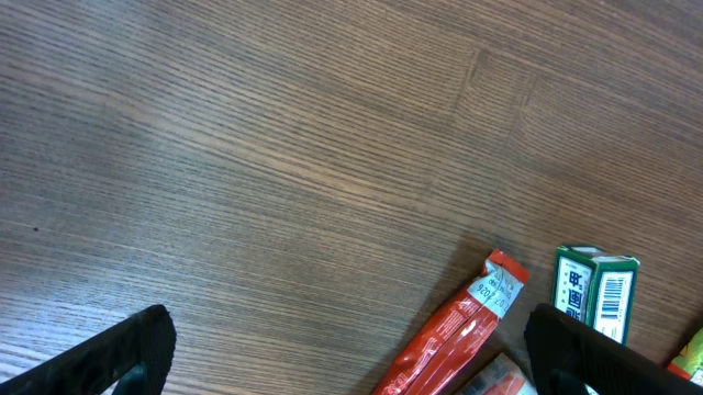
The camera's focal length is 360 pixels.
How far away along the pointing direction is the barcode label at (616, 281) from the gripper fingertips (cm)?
7.7 cm
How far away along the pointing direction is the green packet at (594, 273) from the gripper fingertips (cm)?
7.9 cm
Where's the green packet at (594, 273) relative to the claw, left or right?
Right
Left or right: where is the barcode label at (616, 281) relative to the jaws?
Right
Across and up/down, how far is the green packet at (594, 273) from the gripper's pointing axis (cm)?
12.8 cm to the right, 4.5 cm down
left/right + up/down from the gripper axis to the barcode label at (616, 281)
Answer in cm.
14.0 cm to the right, 4.9 cm down
